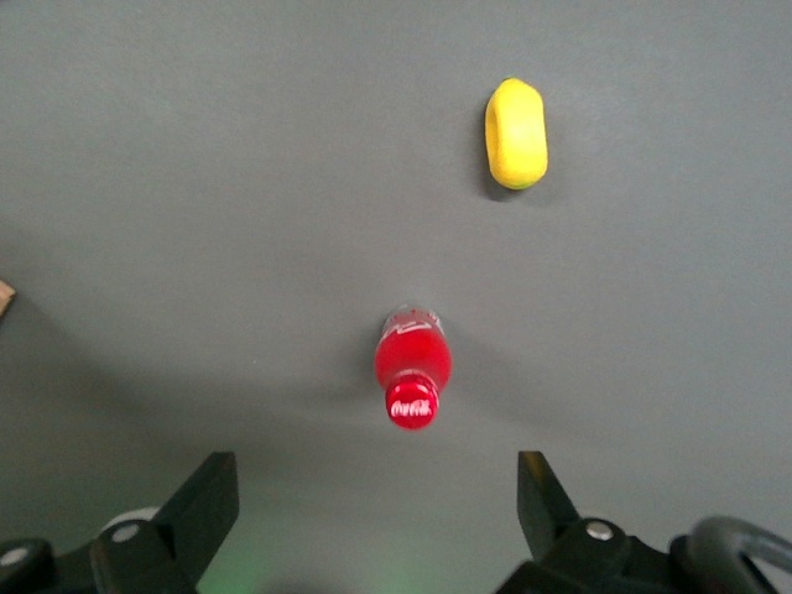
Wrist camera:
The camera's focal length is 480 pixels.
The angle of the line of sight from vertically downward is 8 degrees.
